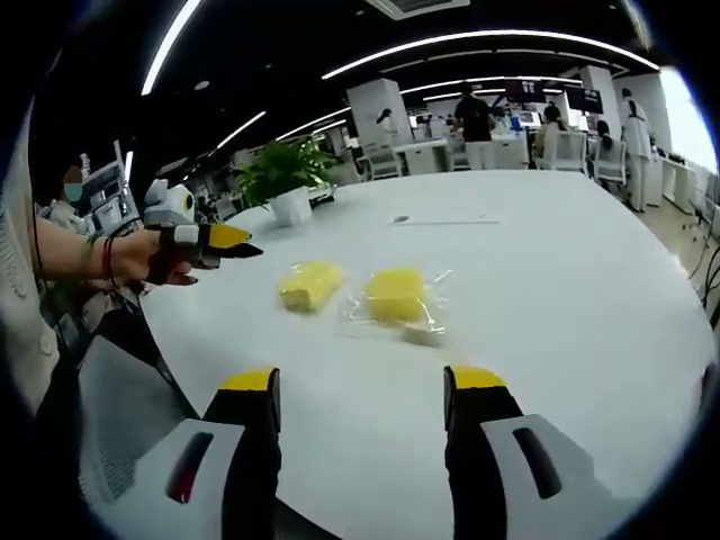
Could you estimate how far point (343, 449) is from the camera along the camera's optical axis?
168 mm

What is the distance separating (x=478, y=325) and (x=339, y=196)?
989 mm

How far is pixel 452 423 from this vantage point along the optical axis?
6.7cm

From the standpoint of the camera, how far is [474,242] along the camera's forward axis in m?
0.41

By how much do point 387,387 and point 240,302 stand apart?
381 millimetres

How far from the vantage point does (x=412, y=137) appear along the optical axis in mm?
5104

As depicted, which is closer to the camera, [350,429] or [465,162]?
[350,429]

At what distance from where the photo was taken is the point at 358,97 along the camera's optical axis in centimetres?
469.8

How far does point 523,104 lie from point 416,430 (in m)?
3.71

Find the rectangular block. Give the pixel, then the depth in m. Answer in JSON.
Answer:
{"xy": [309, 284], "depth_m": 0.371}

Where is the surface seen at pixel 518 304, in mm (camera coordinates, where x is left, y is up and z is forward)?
(-200, -49, 255)

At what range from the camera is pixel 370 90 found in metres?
4.55

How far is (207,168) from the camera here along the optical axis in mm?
4843

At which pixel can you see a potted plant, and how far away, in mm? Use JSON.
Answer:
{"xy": [288, 180], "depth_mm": 768}

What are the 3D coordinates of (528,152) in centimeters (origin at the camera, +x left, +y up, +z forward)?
(-222.6, 152.0, 233.2)

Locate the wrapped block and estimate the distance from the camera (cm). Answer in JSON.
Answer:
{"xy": [395, 295], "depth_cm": 29.2}

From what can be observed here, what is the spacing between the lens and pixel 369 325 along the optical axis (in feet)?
1.01

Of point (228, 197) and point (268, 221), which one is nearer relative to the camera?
point (268, 221)

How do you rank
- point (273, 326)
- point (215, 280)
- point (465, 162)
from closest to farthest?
1. point (273, 326)
2. point (215, 280)
3. point (465, 162)

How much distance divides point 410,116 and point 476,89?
196.3 cm
